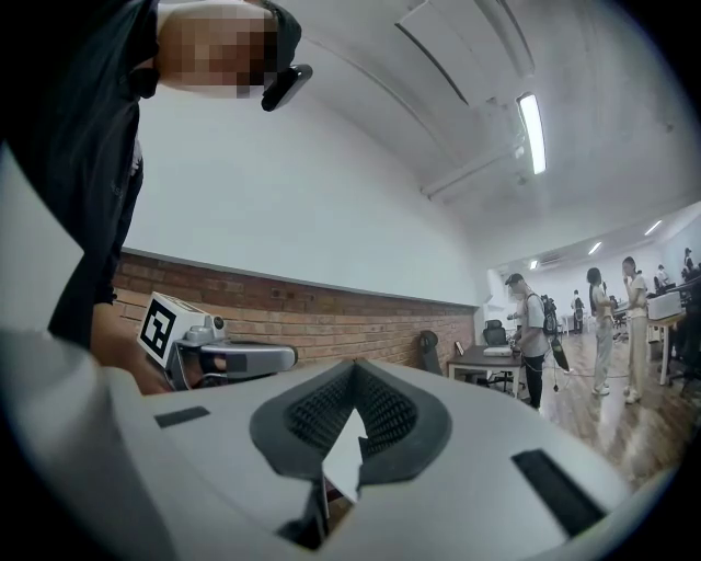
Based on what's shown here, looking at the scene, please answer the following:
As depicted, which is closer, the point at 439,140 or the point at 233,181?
the point at 233,181

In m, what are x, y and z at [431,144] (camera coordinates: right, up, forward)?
(0.926, 1.630, 1.578)

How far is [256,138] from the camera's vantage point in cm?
69.8

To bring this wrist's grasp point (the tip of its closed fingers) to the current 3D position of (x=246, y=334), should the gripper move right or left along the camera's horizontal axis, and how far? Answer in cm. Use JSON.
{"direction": "left", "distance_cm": 47.0}

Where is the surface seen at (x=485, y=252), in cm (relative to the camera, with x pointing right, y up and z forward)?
(247.2, 49.2, 263.4)

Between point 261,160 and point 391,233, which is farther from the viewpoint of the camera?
point 391,233

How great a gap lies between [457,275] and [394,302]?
1267mm

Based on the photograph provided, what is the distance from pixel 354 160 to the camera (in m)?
1.17

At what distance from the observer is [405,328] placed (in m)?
1.31

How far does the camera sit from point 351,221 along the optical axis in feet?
3.28

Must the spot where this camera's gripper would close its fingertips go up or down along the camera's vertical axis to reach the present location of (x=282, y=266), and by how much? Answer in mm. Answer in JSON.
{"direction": "up", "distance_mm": 104}

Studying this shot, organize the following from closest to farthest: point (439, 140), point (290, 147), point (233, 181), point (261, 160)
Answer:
point (233, 181)
point (261, 160)
point (290, 147)
point (439, 140)

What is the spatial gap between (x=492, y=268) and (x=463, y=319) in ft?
4.21

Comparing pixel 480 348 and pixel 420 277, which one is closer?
pixel 420 277

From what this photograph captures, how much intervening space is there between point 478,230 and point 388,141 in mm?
2431

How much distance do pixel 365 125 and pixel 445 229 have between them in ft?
5.32

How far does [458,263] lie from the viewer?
210.6 cm

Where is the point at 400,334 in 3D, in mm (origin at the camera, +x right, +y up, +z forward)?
(364, -445, 1254)

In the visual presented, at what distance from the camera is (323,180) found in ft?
3.06

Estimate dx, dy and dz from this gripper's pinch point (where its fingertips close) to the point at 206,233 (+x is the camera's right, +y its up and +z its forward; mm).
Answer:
(-573, 228, 405)

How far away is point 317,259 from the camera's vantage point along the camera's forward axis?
80.0 cm

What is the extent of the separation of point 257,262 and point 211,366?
1.855 feet

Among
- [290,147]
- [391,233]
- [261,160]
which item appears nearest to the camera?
[261,160]

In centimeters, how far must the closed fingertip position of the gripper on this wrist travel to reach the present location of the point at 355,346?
94.8

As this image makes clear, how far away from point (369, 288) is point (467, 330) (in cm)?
225.1

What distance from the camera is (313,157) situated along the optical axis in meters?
0.93

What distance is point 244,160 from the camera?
64.5 centimetres
